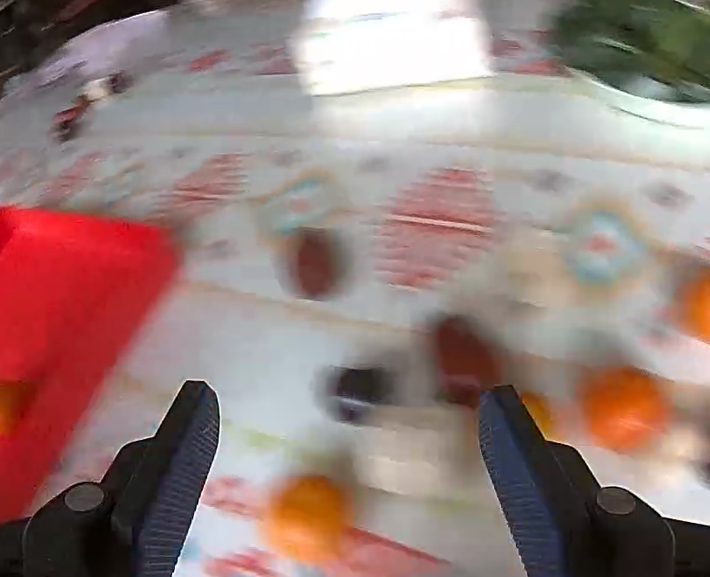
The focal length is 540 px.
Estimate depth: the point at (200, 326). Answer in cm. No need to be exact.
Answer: ~30 cm
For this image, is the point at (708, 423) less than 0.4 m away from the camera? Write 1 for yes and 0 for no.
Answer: 1
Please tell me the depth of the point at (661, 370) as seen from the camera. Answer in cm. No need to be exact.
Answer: ~21 cm
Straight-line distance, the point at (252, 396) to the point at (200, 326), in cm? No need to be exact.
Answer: ~6 cm
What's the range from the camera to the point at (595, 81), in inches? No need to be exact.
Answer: ~12 in
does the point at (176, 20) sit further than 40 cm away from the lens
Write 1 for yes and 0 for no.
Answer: 1
